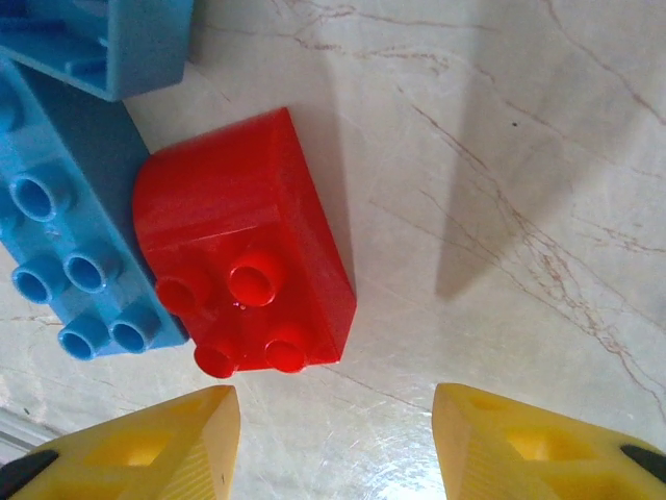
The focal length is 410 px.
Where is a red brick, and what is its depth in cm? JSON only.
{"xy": [245, 234], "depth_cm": 7.2}
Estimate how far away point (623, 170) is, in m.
0.069
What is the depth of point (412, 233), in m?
0.084
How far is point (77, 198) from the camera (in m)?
0.076
